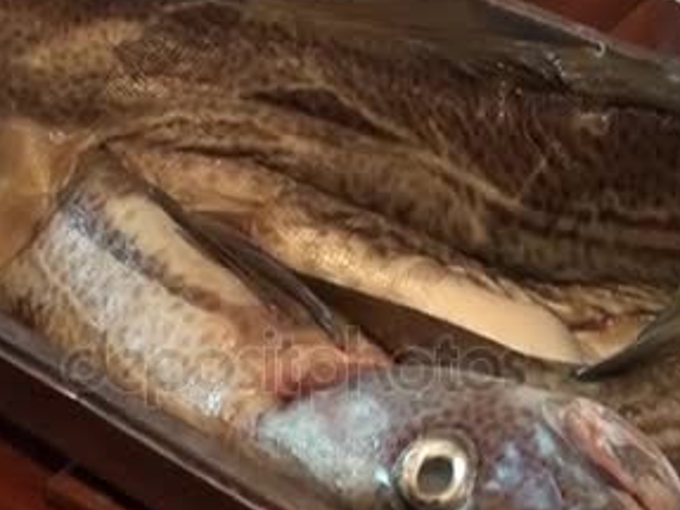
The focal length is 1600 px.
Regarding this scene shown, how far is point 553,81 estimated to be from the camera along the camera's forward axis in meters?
0.78

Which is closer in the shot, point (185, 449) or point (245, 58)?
point (185, 449)

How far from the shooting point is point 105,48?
0.81m

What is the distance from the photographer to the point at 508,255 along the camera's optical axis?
79 cm

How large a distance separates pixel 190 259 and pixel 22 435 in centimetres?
13

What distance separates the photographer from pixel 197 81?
31.6 inches

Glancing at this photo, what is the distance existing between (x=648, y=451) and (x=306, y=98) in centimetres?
30

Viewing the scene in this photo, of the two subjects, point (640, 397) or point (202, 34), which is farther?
point (202, 34)

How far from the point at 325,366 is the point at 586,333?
0.53ft

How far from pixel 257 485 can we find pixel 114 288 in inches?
6.5

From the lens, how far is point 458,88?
79 cm

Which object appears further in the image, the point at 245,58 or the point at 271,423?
the point at 245,58

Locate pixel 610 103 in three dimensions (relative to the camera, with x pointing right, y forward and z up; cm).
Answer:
(13, 77, 7)

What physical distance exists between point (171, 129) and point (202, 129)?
0.02 m

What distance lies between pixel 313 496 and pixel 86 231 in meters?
0.21

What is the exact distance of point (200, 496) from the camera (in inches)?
25.2

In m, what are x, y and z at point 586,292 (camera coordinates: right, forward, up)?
(0.12, 0.79, -0.02)

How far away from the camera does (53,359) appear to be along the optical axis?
26.3 inches

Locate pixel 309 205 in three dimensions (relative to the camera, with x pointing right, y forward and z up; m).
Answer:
(-0.02, 0.79, 0.02)

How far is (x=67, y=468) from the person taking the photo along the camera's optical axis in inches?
29.4

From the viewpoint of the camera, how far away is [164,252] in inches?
29.1
